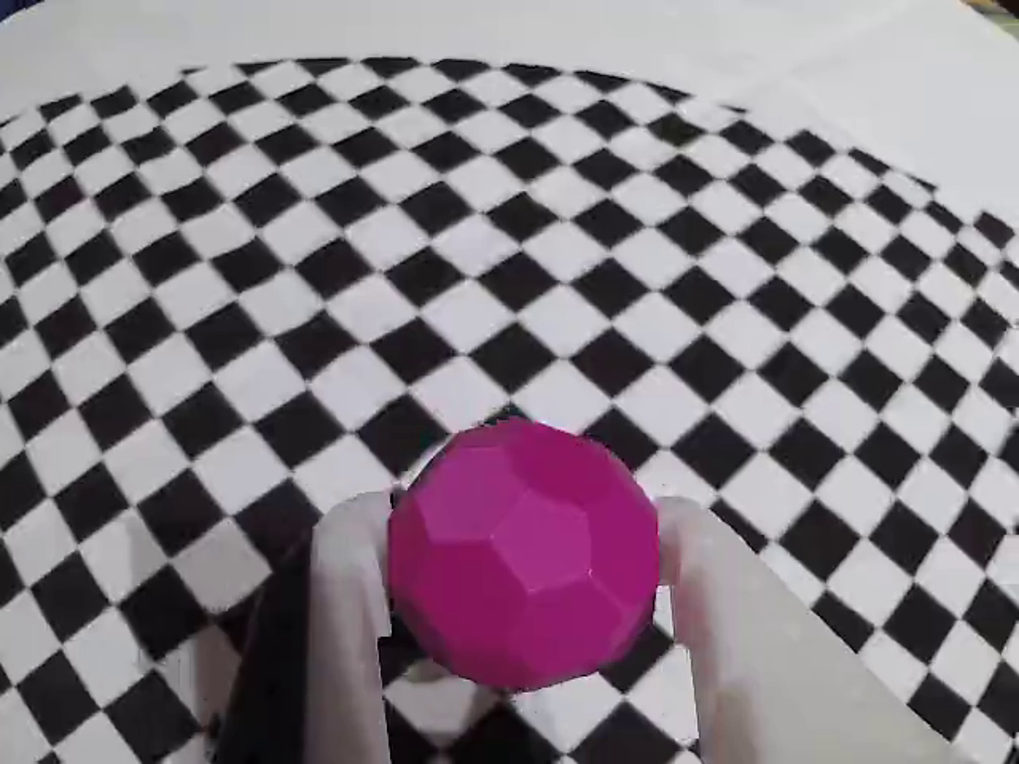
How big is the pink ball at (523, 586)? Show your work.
Physical span ≈ 3.8 cm
Endpoints: (523, 420), (523, 689)
Span in pixels = 689 - 420 = 269 px
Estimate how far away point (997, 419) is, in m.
0.264
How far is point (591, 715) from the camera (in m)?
0.191
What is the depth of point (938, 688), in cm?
20.4
